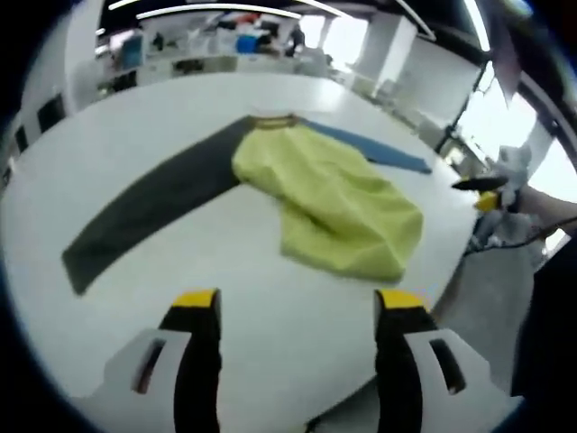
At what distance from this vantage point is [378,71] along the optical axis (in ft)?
10.22

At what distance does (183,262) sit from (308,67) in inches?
105.59

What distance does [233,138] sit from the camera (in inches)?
13.76

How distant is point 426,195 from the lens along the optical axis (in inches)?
15.93

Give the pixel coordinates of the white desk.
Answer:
[108,144]

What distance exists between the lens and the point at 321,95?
0.73 metres

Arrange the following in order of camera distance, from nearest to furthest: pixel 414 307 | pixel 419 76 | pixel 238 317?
1. pixel 414 307
2. pixel 238 317
3. pixel 419 76

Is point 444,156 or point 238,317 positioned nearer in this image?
point 238,317

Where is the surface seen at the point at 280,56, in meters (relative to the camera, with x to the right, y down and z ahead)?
(-0.185, -1.973, 1.845)

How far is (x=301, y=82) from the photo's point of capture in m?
0.83

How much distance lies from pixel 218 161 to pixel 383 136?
1.772ft

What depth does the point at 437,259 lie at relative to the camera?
276mm

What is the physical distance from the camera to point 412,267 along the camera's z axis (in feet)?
0.83

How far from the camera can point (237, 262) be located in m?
0.20

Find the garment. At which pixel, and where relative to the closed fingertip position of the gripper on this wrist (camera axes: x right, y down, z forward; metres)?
[325, 207], offset (0.041, -0.056, 0.126)

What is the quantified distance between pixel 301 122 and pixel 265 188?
0.899ft

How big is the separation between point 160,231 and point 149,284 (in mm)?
70

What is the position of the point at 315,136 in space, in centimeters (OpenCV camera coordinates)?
(4.6, -17.4, 42.1)

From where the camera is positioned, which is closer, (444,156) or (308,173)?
(308,173)
